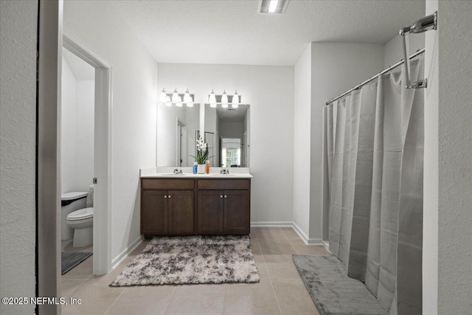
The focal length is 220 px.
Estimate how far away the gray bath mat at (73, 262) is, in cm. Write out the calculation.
Edge pixels: (61, 254), (92, 254)
Actual span ≈ 32.8 cm
Span in pixels = 92 − 61 = 31 px
Distance = focal length × actual span ÷ span in pixels = 220 × 32.8 ÷ 31 = 232.8 cm
